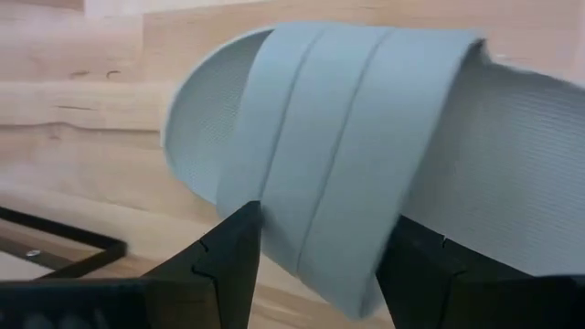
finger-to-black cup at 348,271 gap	Not in view
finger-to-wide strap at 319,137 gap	3.1cm
